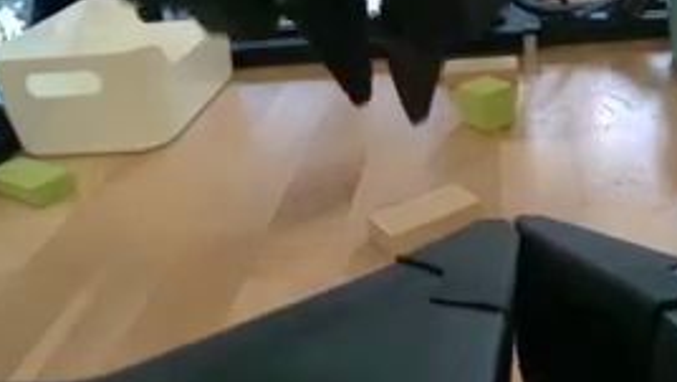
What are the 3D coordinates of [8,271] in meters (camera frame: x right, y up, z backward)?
(-0.193, -0.046, -0.517)

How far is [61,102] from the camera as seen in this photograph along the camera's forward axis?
645mm

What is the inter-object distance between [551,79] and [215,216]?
1.003 feet

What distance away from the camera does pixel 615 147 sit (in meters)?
0.540

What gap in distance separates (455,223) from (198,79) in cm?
30.4

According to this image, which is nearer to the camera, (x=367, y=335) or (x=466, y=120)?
(x=367, y=335)

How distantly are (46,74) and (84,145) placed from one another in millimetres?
61

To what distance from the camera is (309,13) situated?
358 millimetres

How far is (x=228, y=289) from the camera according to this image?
1.506ft

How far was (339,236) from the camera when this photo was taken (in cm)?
49.4

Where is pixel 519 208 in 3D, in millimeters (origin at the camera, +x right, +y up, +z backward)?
(109, -10, -486)

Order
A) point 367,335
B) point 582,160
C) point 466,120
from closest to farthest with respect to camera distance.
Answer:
point 367,335, point 582,160, point 466,120

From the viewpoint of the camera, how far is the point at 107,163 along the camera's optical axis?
64.2cm

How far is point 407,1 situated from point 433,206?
166mm

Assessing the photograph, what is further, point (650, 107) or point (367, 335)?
point (650, 107)

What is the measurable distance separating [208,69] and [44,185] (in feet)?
0.626

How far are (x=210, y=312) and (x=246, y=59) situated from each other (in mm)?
407

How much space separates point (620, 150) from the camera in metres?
0.535

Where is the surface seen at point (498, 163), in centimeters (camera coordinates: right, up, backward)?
(10.9, 1.9, -54.3)

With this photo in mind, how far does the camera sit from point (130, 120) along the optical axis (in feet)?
2.106

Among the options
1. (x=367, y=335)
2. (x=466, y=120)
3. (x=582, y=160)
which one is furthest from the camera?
(x=466, y=120)

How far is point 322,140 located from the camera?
62.2 cm
